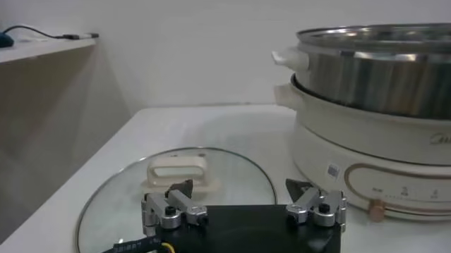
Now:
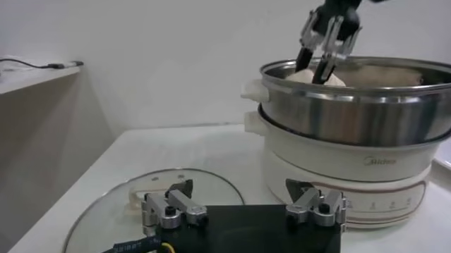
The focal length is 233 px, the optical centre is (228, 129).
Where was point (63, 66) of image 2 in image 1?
[78, 37]
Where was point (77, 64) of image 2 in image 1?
[93, 36]
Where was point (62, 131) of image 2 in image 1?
[79, 108]
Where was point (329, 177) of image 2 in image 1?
[379, 158]
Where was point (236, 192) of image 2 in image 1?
[263, 173]
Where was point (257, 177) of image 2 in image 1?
[284, 159]
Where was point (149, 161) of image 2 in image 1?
[167, 138]
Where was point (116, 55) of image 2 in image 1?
[132, 26]
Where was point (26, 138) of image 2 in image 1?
[44, 114]
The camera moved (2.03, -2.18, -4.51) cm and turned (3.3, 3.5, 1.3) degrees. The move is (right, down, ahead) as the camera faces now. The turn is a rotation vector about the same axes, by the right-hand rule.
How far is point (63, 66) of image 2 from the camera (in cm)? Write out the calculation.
Same point in image 1: (78, 37)
Lens distortion: small
Corrected for the turn = (78, 37) rotated by (-3.3, -3.5, -1.3) degrees = (58, 52)
Parallax in y = 52 - 66 = -14 px
Pixels from centre = 52 - 129 = -77 px
Depth = (focal length · move down - pixels from centre · move ahead) / parallax = (233 · (-2.18) - (-77) · (-4.51)) / (-14) = (-507.94 - 347.27) / (-14) = -855.21 / (-14) = 61.1 cm
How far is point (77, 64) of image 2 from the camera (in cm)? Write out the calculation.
Same point in image 1: (93, 36)
Lens distortion: small
Corrected for the turn = (93, 36) rotated by (-3.3, -3.5, -1.3) degrees = (74, 51)
Parallax in y = 51 - 64 = -13 px
Pixels from centre = 51 - 129 = -78 px
Depth = (focal length · move down - pixels from centre · move ahead) / parallax = (233 · (-2.18) - (-78) · (-4.51)) / (-13) = (-507.94 - 351.78) / (-13) = -859.72 / (-13) = 66.1 cm
